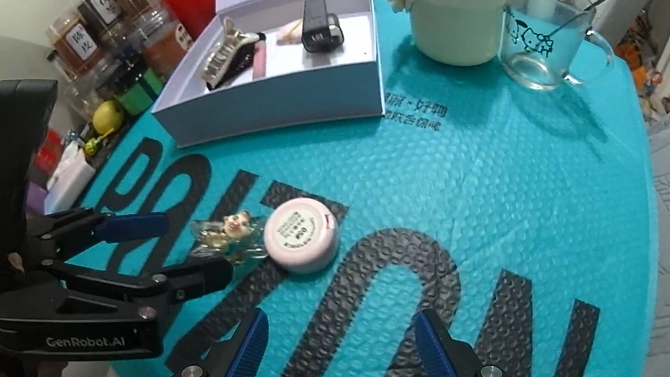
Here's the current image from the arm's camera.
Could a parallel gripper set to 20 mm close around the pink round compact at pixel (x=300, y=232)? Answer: Nope.
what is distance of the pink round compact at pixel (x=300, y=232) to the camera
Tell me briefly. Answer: In camera coordinates, the pink round compact at pixel (x=300, y=232) has a depth of 18.9 cm.
